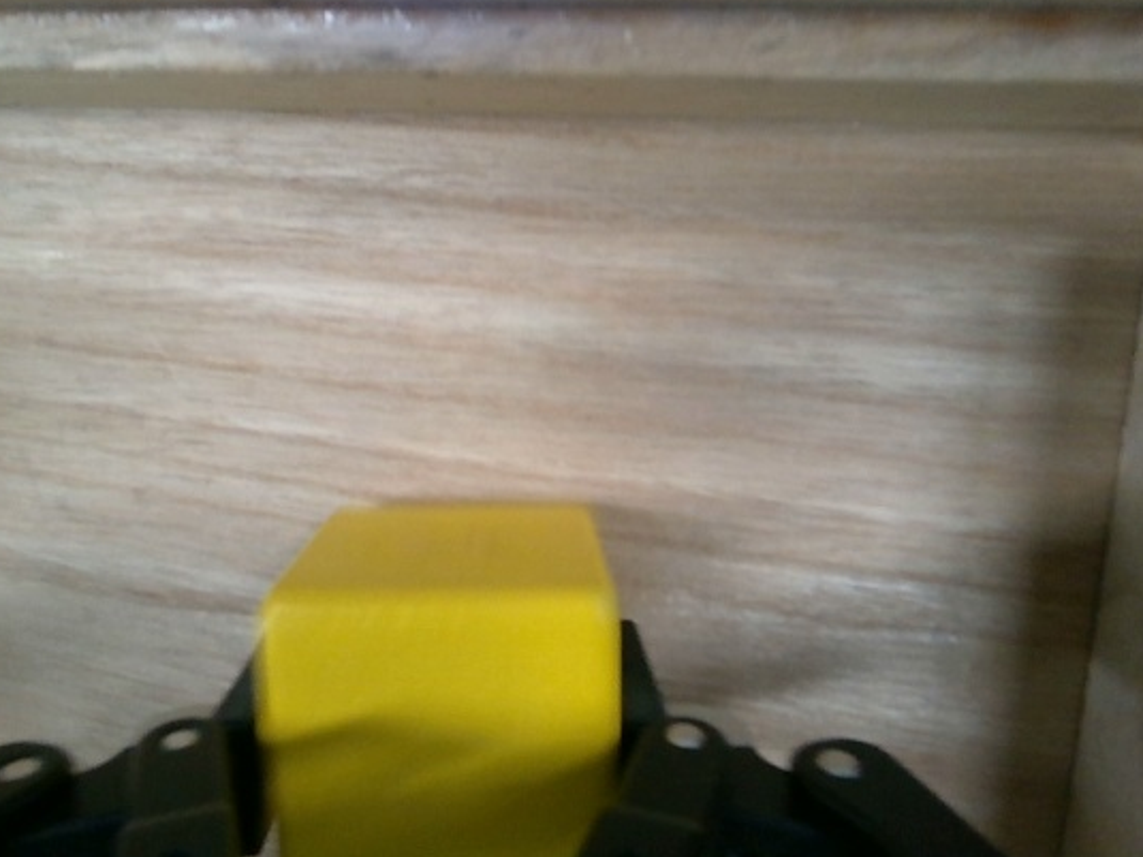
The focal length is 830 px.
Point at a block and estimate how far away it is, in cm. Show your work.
Location: (445, 689)
Endpoints: (255, 696), (620, 696)
Size in pixels = 620 − 255 = 365 px
True size ≈ 5.0 cm
Depth = focal length × true size ÷ size in pixels = 830 × 5.0 ÷ 365 = 11.4 cm
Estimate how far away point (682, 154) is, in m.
0.146
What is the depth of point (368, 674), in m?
0.114
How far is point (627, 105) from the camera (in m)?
0.136
